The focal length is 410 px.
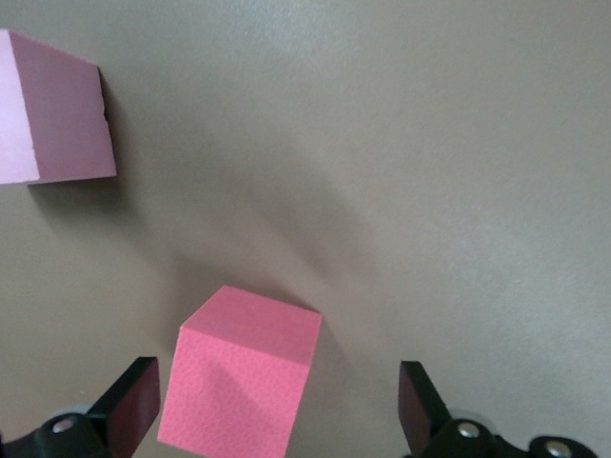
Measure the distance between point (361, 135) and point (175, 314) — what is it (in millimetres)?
149

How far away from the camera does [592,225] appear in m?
0.204

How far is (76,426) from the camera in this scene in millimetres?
103

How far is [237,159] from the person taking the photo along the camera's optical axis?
0.221 metres

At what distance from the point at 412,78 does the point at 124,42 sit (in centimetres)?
15.4

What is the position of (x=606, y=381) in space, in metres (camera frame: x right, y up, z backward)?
(0.161, -0.082, -0.217)

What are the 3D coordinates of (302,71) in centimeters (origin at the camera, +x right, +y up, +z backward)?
(-0.1, 8.1, -20.9)

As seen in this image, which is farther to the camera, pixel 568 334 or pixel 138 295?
pixel 138 295

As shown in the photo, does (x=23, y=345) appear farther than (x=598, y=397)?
Yes

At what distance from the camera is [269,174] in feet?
0.724

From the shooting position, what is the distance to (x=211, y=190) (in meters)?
0.226

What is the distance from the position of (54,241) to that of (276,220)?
137 mm

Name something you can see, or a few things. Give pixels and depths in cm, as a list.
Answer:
- red block (242, 392): 17.8 cm

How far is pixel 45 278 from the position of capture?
9.79 inches

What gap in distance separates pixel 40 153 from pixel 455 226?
19.9 cm

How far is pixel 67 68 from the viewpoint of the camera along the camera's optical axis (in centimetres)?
19.8

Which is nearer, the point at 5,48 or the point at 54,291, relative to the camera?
the point at 5,48

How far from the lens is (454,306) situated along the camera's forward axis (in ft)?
0.722
